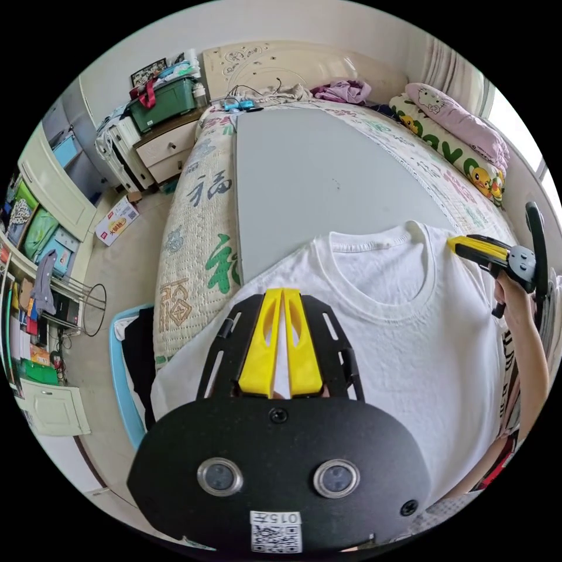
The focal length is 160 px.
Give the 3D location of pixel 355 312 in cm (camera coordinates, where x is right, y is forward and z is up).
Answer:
(8.5, 18.1, -3.0)

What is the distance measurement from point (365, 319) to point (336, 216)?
0.161 m

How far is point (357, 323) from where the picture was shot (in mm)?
176

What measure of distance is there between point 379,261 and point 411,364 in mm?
144

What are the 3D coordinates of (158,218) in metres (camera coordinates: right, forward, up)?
(-0.916, 0.945, 0.505)

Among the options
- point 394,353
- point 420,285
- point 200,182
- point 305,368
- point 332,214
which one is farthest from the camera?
point 200,182

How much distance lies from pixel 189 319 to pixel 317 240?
205mm

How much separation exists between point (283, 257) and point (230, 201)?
177mm

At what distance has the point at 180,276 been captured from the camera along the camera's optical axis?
23.5cm

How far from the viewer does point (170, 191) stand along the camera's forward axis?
1.013m

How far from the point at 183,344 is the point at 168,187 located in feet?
4.654

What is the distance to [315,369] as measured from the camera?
0.216 feet

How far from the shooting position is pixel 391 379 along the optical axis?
149mm

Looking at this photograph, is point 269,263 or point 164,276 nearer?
point 269,263

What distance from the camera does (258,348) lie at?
0.251 ft

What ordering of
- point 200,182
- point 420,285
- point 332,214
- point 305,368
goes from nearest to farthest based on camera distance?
point 305,368 → point 420,285 → point 332,214 → point 200,182

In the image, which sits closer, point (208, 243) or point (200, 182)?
point (208, 243)

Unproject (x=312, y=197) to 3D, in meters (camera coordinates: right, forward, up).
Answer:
(0.052, 0.256, 0.153)

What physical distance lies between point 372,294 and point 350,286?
3.1 centimetres

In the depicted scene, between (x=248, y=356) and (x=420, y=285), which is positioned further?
(x=420, y=285)

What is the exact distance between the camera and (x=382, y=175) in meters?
0.294

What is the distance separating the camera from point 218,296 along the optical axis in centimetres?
21.3

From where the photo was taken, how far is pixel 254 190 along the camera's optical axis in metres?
0.266
